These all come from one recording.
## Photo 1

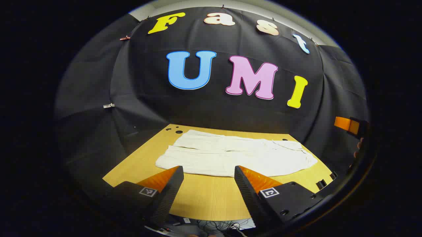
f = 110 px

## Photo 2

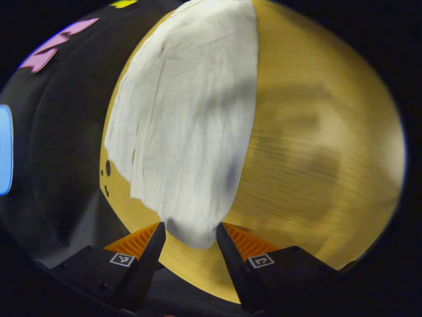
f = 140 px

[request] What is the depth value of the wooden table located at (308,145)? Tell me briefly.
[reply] 98 mm from the camera.
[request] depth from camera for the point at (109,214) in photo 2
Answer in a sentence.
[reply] The camera is 430 mm from the point at (109,214) in photo 2.
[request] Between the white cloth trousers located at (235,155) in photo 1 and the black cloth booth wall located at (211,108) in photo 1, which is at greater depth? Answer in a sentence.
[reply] The black cloth booth wall is more distant.
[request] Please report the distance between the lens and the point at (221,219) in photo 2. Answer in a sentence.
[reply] The point at (221,219) in photo 2 sits about 145 mm away.
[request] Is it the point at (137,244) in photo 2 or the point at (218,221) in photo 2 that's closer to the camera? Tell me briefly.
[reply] Going with the point at (137,244) in photo 2.
